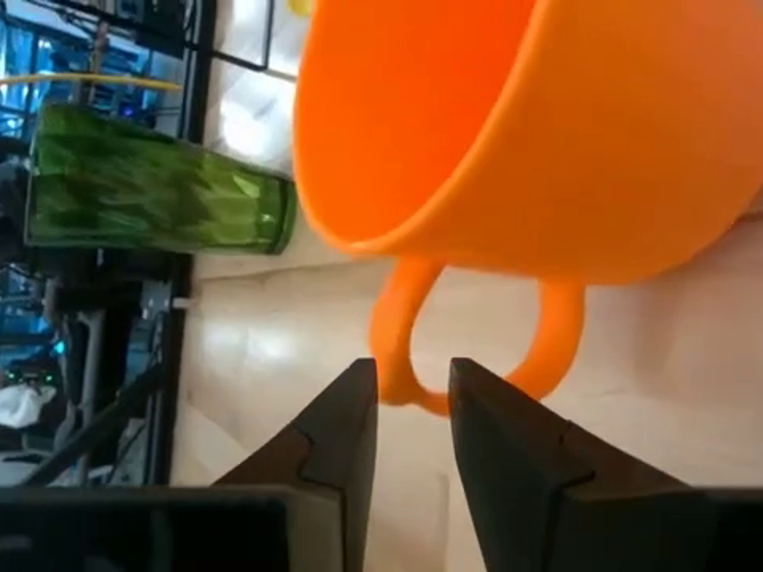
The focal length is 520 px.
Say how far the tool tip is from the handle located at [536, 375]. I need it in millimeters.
41 mm.
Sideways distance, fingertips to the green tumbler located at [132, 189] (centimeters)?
Left: 15.3 cm.
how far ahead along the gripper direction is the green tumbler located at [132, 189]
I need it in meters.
0.211 m.
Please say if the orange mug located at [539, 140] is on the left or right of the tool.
Right.
